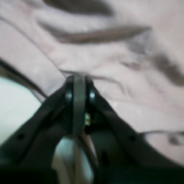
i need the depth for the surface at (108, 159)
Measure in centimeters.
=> 7.6 cm
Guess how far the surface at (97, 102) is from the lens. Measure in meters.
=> 0.092 m
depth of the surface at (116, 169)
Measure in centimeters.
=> 4.1 cm
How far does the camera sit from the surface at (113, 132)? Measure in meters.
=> 0.069 m
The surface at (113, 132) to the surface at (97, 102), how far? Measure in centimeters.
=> 2.7 cm
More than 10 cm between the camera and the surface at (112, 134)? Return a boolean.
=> False
